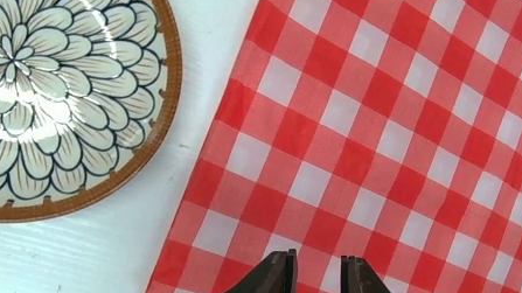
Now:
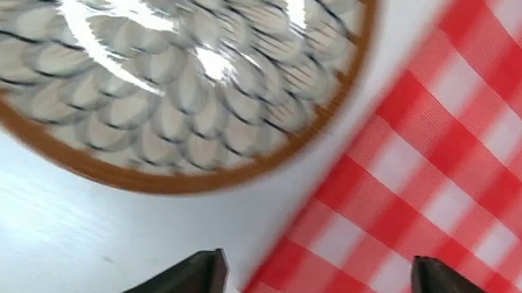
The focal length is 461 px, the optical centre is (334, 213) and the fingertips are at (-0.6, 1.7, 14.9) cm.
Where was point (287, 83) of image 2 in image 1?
[127, 111]
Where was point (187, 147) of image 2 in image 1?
[52, 180]
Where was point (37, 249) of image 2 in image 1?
out of view
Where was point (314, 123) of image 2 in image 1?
[150, 134]
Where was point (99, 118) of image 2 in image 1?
out of view
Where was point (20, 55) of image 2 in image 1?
out of view
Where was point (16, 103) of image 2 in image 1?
out of view
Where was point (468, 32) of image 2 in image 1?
[275, 38]
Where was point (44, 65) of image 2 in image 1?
out of view
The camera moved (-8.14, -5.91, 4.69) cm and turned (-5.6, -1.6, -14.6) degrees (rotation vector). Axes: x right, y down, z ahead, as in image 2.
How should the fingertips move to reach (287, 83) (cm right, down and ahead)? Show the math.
Same point in image 1: (127, 111)
Lens distortion: small
Corrected for the turn = (127, 111) rotated by (5.6, 1.6, 14.6) degrees = (174, 16)
Parallax in x = 174 - 287 = -113 px
Pixels from centre = 174 - 334 = -160 px
Depth = (focal length * move right - pixels from centre * move ahead) / parallax = (461 * (-8.14) - (-160) * 4.69) / (-113) = (-3752.54 - (-750.4)) / (-113) = -3002.14 / (-113) = 26.6 cm
Right of the camera = (x - centre x) * depth / focal length = (287 - 334) * 26.6 / 461 = -2.7 cm
Down from the camera = (y - centre y) * depth / focal length = (83 - 213) * 26.6 / 461 = -7.5 cm
Offset = (right, down, depth) - fingertips = (-2.7, -7.5, 26.6) - (-0.6, 1.7, 14.9) = (-2.1, -9.2, 11.7) cm
Is that point where the fingertips would close? no
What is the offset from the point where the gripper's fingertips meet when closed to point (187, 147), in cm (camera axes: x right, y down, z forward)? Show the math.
Same point in image 1: (52, 180)
Lens distortion: small
Corrected for the turn = (52, 180) rotated by (5.6, 1.6, 14.6) degrees = (87, 67)
Parallax in x = 87 - 187 = -100 px
Pixels from centre = 87 - 334 = -247 px
Depth = (focal length * move right - pixels from centre * move ahead) / parallax = (461 * (-8.14) - (-247) * 4.69) / (-100) = (-3752.54 - (-1158.43)) / (-100) = -2594.11 / (-100) = 25.9 cm
Right of the camera = (x - centre x) * depth / focal length = (187 - 334) * 25.9 / 461 = -8.3 cm
Down from the camera = (y - centre y) * depth / focal length = (147 - 213) * 25.9 / 461 = -3.7 cm
Offset = (right, down, depth) - fingertips = (-8.3, -3.7, 25.9) - (-0.6, 1.7, 14.9) = (-7.7, -5.4, 11.0) cm
Is that point where the fingertips would close? no
